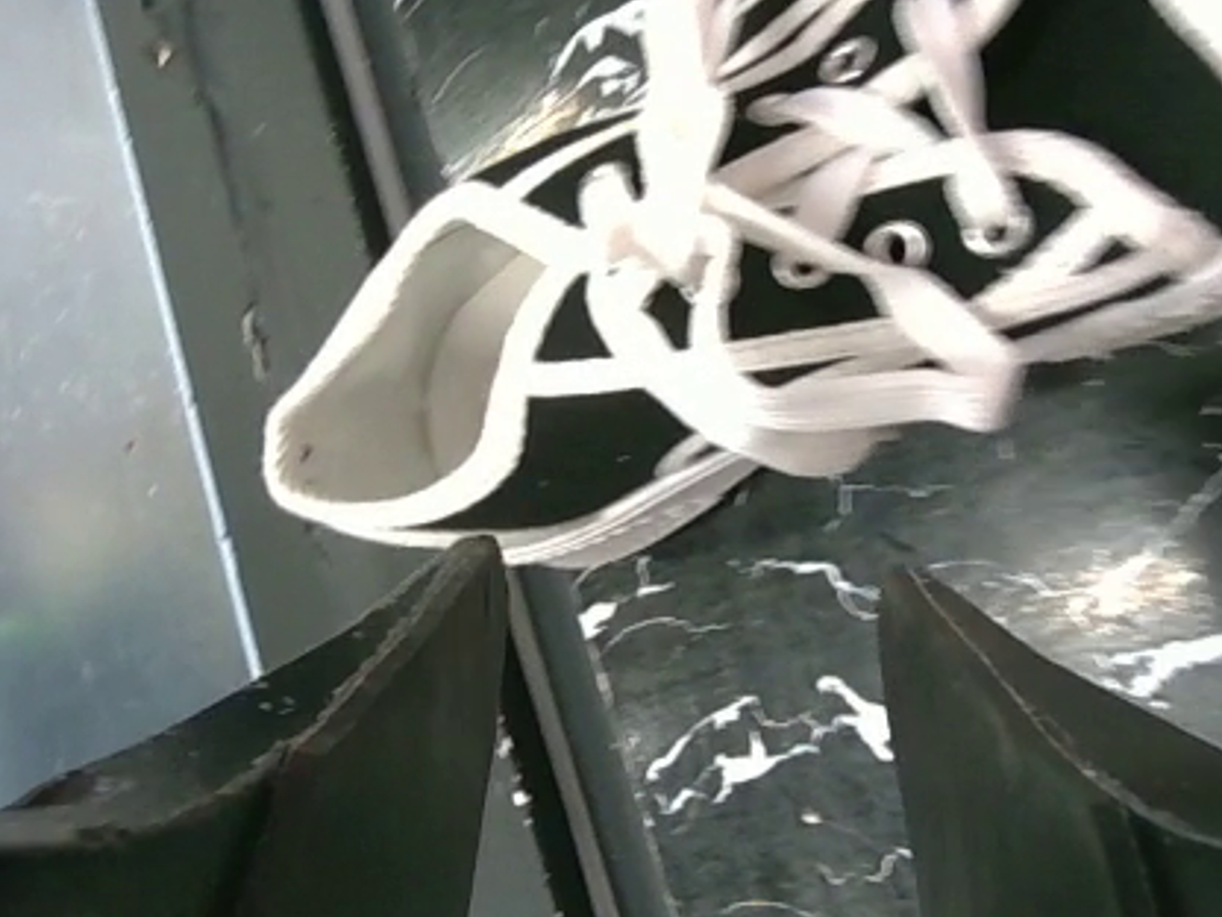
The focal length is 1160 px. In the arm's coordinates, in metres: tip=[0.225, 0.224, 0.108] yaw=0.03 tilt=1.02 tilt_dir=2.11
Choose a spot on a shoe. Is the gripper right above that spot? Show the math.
Shoe: at (1173, 30)
Spot straight below the gripper: (1004, 523)
Gap right in the image ≈ 0.045 m
Gap up in the image ≈ 0.077 m
Image right, in the arm's axes = (cos(yaw), sin(yaw)) = (cos(0.03), sin(0.03)) = (1.000, 0.030)
Image up, in the arm's axes = (-sin(yaw), cos(yaw)) = (-0.030, 1.000)
Move = gap right · image right + gap up · image up = 0.045 · (1.000, 0.030) + 0.077 · (-0.030, 1.000) = (0.043, 0.078) m
Target = tip + move = (0.225, 0.224) + (0.043, 0.078) = (0.268, 0.302) m
Distance to move = √(0.043² + 0.078²) = 0.089 m
Lined up (within 0.02 m)? 0.089 ≥ 0.02, so no
